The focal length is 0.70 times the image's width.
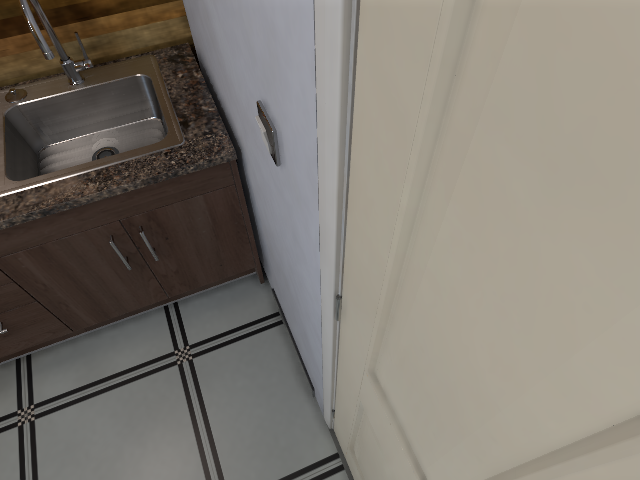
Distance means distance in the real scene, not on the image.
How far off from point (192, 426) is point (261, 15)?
1.548 m

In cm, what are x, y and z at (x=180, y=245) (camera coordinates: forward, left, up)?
(161.1, 49.9, -2.0)

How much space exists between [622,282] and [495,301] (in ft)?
0.378

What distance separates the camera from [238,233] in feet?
5.541

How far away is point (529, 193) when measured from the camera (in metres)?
0.253

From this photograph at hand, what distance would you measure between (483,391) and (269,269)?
1465mm

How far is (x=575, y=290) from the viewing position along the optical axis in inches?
9.60

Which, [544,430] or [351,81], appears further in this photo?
[351,81]

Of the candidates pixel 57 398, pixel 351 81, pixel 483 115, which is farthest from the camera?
pixel 57 398

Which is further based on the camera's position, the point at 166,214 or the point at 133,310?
the point at 133,310

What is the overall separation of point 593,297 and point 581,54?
0.120m

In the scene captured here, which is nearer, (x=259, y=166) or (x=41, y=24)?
(x=259, y=166)

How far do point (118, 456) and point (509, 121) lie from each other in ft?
6.058

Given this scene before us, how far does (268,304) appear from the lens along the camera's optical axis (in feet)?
6.520

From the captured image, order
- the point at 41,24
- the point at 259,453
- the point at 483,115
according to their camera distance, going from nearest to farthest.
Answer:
the point at 483,115
the point at 41,24
the point at 259,453

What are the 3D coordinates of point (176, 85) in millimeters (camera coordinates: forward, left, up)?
(1492, 475, 512)

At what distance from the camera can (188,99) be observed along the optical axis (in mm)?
1451

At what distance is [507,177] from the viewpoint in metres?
0.266

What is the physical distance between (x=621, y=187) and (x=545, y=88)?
59 mm

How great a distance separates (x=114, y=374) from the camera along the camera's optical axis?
1821mm

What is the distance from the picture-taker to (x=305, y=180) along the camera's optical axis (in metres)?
0.678

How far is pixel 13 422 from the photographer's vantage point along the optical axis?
1.721 m

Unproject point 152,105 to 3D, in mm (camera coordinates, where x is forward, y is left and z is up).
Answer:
(1615, 600, 482)
